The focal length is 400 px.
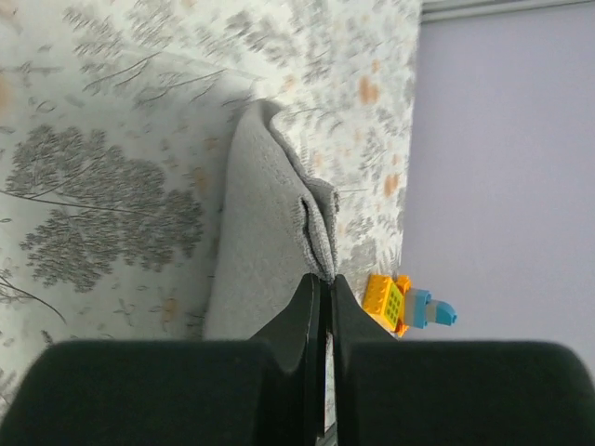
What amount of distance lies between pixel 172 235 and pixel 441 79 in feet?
2.281

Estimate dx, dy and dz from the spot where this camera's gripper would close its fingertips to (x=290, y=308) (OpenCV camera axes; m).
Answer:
(-0.013, 0.002, -0.045)

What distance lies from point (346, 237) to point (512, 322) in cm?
43.2

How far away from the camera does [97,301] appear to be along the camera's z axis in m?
0.241

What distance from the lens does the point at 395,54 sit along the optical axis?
2.097 feet

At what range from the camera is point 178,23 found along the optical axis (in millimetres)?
274

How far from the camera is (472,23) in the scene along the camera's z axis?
0.753 meters

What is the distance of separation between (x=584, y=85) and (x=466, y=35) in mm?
238

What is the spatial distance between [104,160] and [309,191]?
15.0cm

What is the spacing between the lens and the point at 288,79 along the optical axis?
38.8 cm

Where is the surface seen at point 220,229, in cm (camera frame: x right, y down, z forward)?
(-5.8, 0.6, 31.6)

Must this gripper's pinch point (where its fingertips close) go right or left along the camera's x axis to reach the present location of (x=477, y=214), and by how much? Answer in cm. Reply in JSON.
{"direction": "right", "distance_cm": 34.2}

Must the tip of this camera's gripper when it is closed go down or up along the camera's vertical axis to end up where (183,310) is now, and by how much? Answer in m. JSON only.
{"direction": "down", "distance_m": 0.044}

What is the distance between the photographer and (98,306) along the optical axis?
24.2 cm

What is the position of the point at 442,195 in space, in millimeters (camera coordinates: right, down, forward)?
(294, -55, 787)

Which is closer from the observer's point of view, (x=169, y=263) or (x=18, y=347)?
(x=18, y=347)

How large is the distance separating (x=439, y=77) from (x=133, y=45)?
69.2 cm

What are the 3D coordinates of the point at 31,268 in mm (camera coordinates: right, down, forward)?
(-132, 23, 210)

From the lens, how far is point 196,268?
307 millimetres

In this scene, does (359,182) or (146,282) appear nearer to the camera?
(146,282)

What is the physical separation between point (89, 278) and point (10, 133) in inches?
3.32

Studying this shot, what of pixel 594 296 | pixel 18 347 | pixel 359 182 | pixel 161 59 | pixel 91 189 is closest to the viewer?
pixel 18 347

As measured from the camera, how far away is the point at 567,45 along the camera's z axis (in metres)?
0.666

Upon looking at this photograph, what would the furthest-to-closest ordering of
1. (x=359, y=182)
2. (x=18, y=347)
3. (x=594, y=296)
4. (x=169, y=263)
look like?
(x=594, y=296), (x=359, y=182), (x=169, y=263), (x=18, y=347)

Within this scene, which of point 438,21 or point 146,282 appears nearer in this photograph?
point 146,282

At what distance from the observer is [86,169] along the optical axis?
0.755 ft

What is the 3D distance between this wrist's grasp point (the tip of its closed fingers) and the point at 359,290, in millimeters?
463
